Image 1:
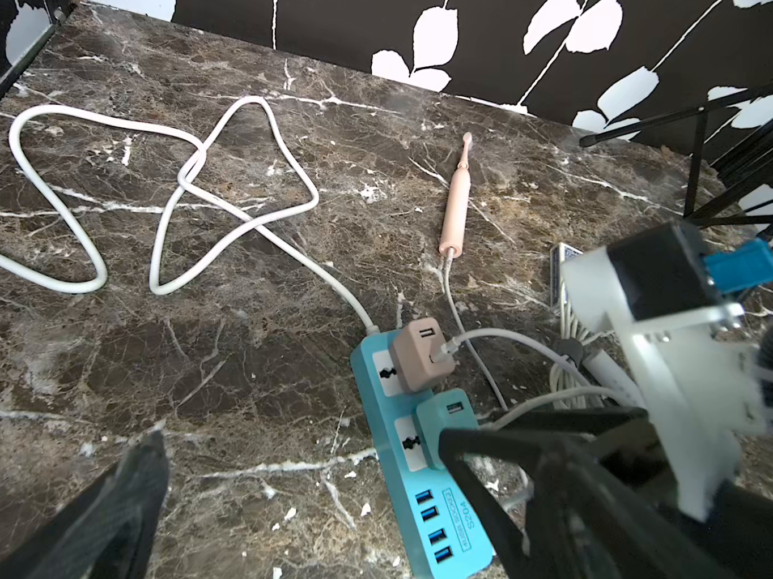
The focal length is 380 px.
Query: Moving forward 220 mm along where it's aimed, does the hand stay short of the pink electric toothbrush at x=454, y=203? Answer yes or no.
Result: yes
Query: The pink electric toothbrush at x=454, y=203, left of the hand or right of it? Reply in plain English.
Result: Aligning the TCP with the pink electric toothbrush at x=454, y=203 requires a shift to the right.
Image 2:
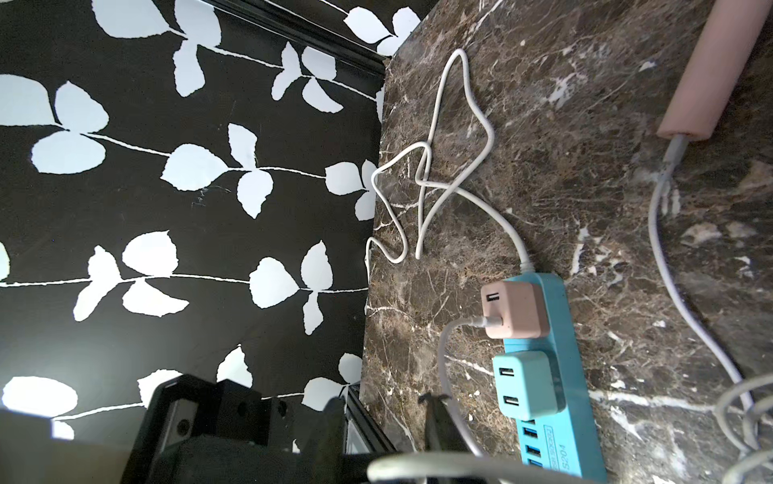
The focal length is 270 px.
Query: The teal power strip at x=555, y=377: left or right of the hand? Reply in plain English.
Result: For alignment with the teal power strip at x=555, y=377, the direction of travel is right.
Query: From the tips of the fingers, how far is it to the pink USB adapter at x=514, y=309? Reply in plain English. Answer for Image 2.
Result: From the fingertips, the distance to the pink USB adapter at x=514, y=309 comes to 147 mm.
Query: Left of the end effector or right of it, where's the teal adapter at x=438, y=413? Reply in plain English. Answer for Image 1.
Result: The teal adapter at x=438, y=413 lies to the gripper's right.
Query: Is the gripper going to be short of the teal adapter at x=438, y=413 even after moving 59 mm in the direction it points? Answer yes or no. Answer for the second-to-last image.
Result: yes
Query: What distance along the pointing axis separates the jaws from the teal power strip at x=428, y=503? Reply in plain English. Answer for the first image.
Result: The forward offset of the teal power strip at x=428, y=503 from the gripper's fingertips along the tool axis is 94 mm.
